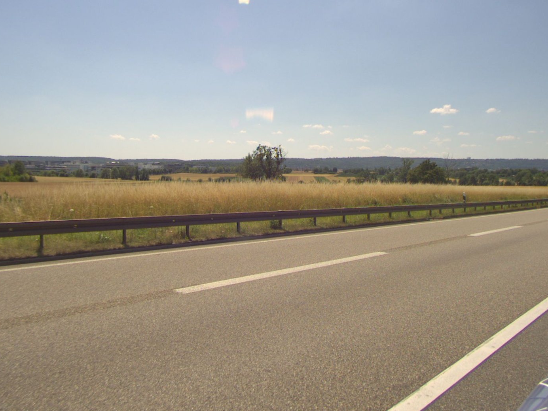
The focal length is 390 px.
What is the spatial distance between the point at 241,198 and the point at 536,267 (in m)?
11.0

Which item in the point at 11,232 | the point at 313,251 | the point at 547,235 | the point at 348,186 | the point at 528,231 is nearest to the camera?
the point at 11,232

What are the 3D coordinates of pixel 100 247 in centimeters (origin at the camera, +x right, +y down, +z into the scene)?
(-413, 96, 902)

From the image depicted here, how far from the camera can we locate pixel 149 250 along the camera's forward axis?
969 cm

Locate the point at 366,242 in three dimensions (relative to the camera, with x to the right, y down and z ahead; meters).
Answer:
(2.66, 1.02, 11.77)

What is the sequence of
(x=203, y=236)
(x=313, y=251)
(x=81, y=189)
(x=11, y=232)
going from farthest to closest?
(x=81, y=189) → (x=203, y=236) → (x=313, y=251) → (x=11, y=232)

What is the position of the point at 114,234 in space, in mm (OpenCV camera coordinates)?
(-4317, 756, 10328)

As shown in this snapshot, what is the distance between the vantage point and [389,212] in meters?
22.3

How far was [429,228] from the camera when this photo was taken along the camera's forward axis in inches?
647

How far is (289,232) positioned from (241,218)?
2042 mm

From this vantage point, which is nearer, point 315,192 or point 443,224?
point 443,224

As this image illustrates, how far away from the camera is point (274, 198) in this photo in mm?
18645

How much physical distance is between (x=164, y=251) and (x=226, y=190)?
299 inches

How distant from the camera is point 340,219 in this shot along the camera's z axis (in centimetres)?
1713

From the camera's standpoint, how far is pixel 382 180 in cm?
3226

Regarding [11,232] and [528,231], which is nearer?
[11,232]

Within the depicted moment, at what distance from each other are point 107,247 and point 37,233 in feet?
5.15

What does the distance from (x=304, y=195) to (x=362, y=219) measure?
336 centimetres

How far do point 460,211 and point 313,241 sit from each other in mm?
17459

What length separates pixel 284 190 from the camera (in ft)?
64.7

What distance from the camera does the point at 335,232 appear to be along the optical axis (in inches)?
567

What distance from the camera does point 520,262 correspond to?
29.4 feet

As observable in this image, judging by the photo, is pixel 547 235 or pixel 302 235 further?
pixel 547 235
